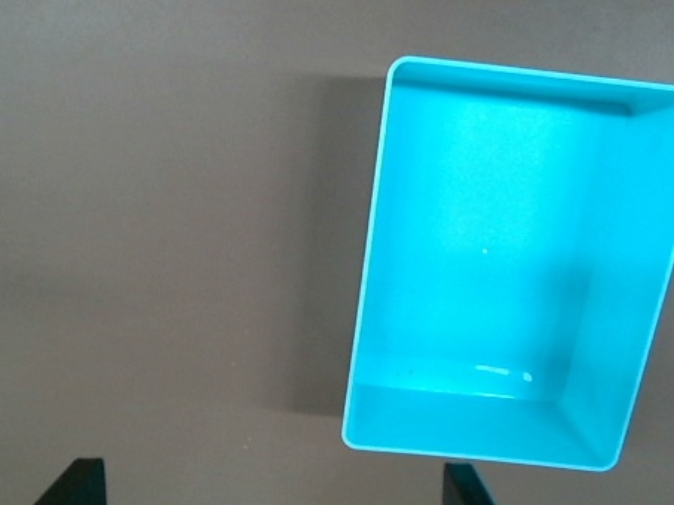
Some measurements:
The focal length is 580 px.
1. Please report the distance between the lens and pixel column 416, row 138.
20.7 inches
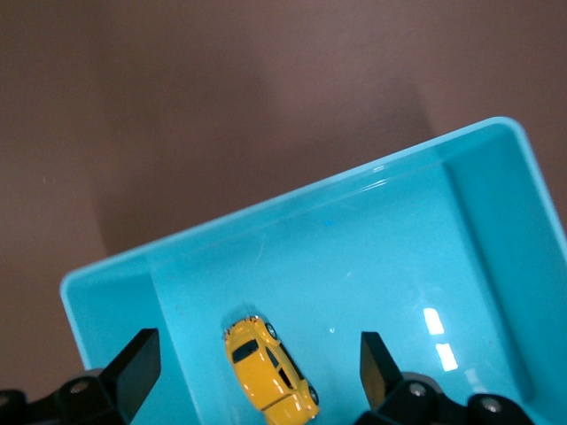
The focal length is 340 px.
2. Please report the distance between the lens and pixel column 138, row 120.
13.5 inches
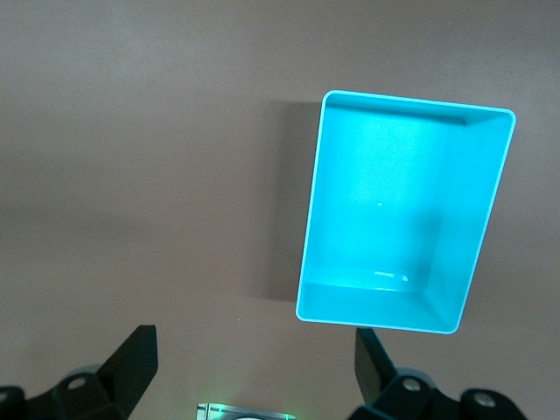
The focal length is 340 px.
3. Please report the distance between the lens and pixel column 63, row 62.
19.7 inches
